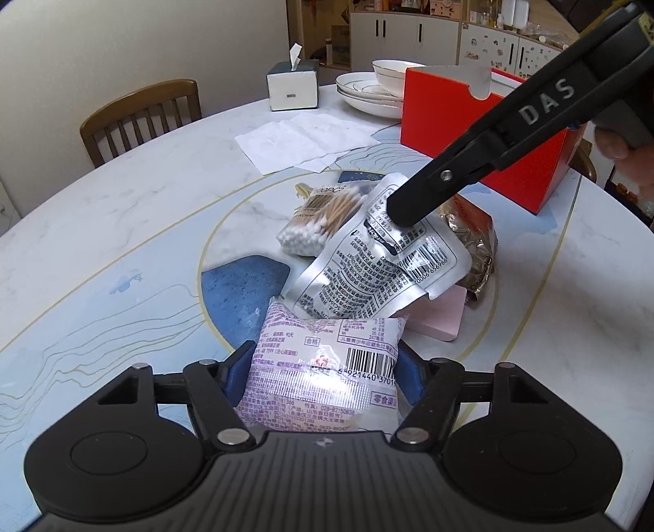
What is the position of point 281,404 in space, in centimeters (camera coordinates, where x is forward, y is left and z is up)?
(11.2, 1.6, -5.2)

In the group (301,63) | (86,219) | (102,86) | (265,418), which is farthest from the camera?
(102,86)

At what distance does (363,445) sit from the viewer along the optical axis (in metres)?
0.06

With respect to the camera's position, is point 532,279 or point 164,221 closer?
point 532,279

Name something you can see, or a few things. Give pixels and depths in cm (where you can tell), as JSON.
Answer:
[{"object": "gold-brown wrapper", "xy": [478, 254], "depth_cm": 18.7}, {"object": "flat pink box", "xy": [442, 319], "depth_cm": 18.1}, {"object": "pink printed snack packet", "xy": [327, 368], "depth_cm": 11.6}, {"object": "tissue box", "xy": [292, 86], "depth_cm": 45.5}, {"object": "bowl", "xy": [367, 90]}, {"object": "silver foil pouch", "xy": [367, 266], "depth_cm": 15.0}]

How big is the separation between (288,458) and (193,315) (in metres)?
0.18

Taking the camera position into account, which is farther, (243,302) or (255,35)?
(255,35)

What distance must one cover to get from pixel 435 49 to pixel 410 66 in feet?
5.79

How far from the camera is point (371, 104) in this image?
0.40 metres

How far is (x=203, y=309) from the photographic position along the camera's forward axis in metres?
0.21

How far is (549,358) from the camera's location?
0.17 meters

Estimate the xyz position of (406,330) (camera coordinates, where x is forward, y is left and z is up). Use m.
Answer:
(0.190, -0.053, -0.038)

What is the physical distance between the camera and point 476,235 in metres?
0.19

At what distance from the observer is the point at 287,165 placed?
0.34 metres

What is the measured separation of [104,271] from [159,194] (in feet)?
0.41

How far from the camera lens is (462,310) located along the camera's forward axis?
184 mm

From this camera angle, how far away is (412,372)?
10.4 centimetres

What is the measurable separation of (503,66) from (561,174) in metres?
1.74
